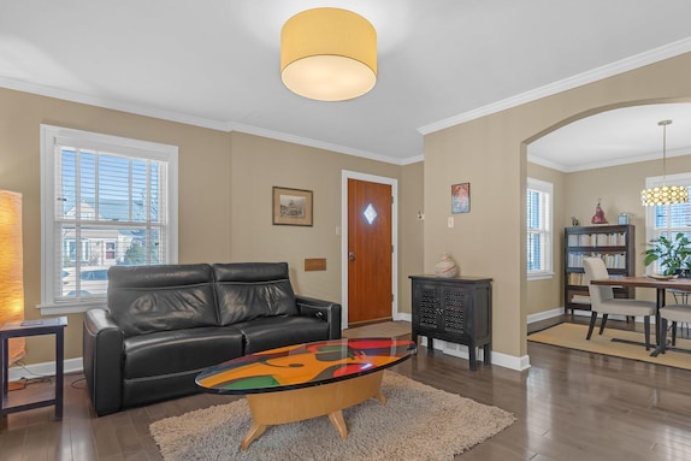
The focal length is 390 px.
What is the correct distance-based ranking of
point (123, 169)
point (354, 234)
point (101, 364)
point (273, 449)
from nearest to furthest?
point (273, 449) < point (101, 364) < point (123, 169) < point (354, 234)

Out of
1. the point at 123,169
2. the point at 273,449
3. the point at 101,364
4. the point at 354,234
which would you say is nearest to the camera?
the point at 273,449

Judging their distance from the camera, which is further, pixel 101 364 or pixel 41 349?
pixel 41 349

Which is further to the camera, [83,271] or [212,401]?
[83,271]

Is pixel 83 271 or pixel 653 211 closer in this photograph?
pixel 83 271

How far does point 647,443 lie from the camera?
7.09ft

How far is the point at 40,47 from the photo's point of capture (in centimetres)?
271

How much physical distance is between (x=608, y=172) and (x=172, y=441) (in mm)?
6676

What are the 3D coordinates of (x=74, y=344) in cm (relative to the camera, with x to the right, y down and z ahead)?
(-242, 102, 344)

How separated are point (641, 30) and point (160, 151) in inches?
158

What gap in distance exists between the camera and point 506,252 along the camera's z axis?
11.9 ft

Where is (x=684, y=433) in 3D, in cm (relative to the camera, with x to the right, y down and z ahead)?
(203, 122, 228)

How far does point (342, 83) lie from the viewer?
2292 mm

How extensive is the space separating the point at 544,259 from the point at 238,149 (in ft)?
16.1

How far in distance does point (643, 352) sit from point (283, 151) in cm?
451

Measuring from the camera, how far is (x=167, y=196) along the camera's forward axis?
12.9ft

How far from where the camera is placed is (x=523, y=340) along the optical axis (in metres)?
3.54

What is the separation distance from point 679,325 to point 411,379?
4.67 meters

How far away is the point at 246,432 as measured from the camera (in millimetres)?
2267

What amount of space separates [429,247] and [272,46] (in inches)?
104

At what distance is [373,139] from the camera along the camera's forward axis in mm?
4872

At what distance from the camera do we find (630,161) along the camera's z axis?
18.9 ft

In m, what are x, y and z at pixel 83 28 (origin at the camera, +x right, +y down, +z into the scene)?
(-1.65, -1.27, 2.47)
